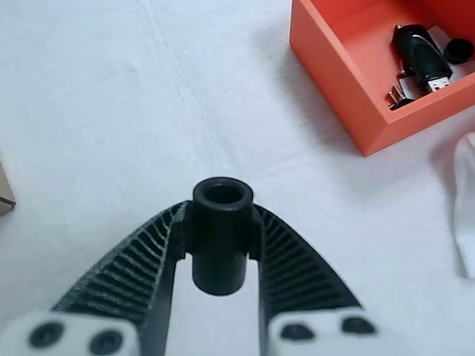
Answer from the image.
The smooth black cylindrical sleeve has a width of 2.0 centimetres.
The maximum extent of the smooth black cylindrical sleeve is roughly 4.3 centimetres.
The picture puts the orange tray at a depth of 21.9 centimetres.
